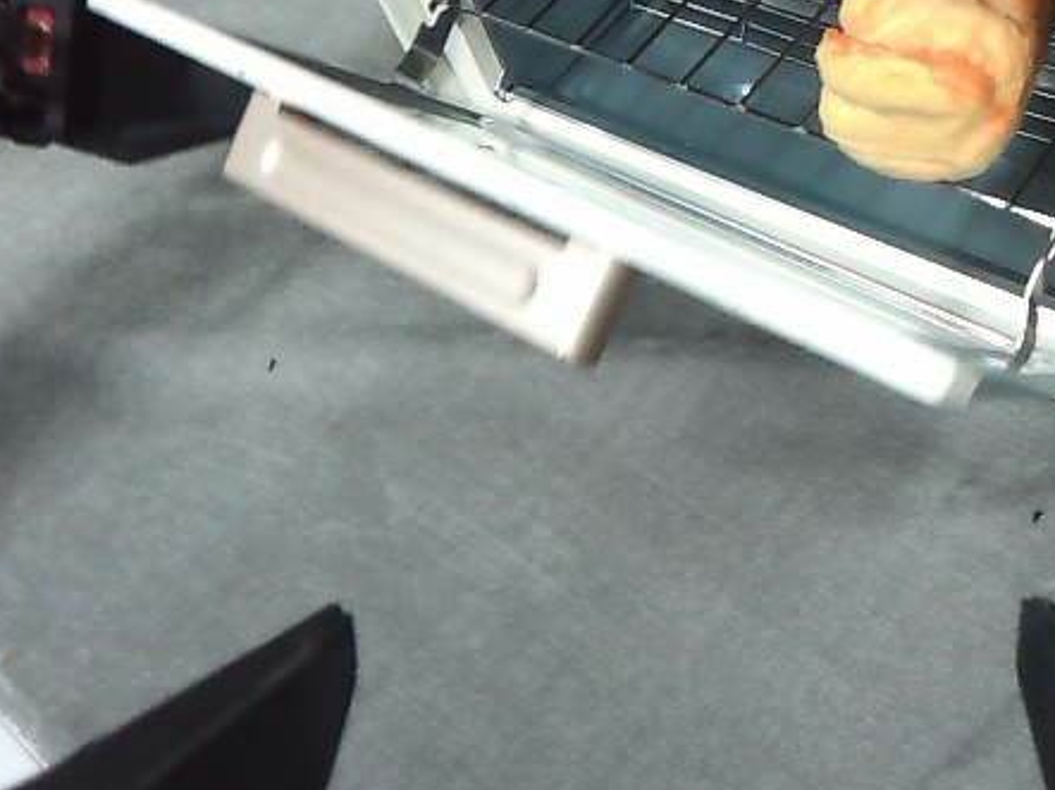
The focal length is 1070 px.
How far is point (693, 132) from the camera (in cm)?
45.4
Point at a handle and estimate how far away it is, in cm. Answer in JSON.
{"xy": [547, 287], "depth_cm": 24.8}
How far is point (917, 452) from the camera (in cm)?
37.8
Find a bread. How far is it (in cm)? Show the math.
Location: (934, 53)
Edge pixels: (843, 4), (1035, 69)
Apparent size = sqrt((1035 - 843)^2 + (69 - 4)^2) = 203 px
Actual size: about 5.6 cm
Depth = focal length * actual size / apparent size = 1070 * 5.6 / 203 = 29.5 cm
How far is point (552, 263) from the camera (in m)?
0.25
